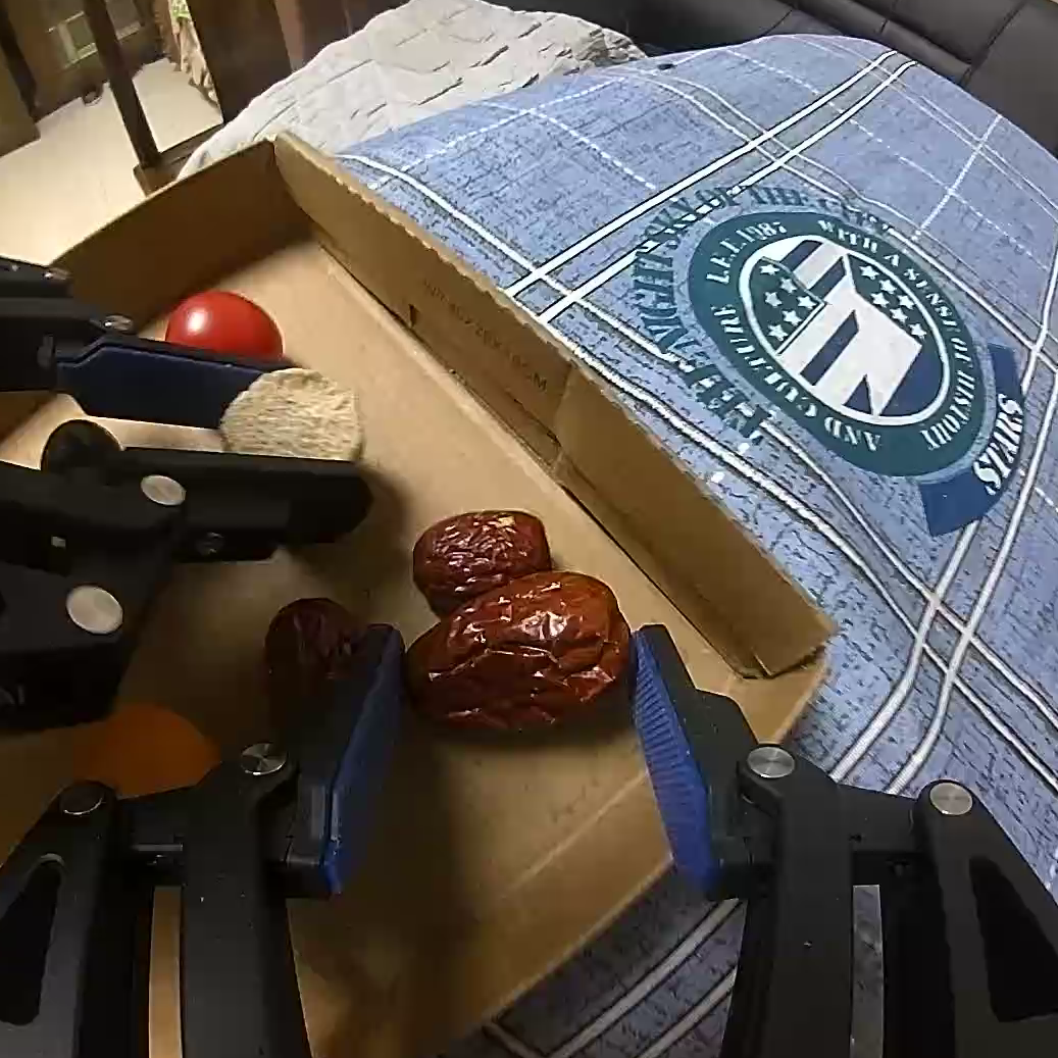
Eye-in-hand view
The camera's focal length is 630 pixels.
Prompt: From the camera's view, to catch the wrinkled red date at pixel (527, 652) before it topples sideways into the orange at pixel (143, 749), put the support on its left or right side?
Response: Left

Prompt: To crop this photo so the wrinkled red date is cut out but the orange at pixel (143, 749) stays in, which side should be trimmed: left or right?
Response: Right

